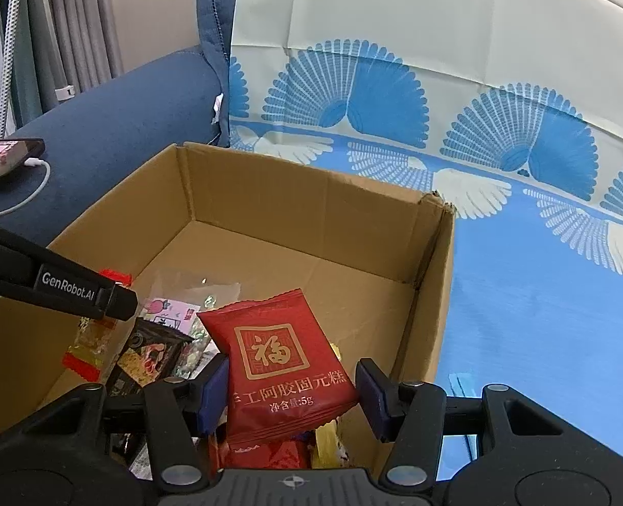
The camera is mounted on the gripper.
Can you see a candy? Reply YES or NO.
YES.

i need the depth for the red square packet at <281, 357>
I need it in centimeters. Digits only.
14.6

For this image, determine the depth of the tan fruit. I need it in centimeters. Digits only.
Tan fruit not found.

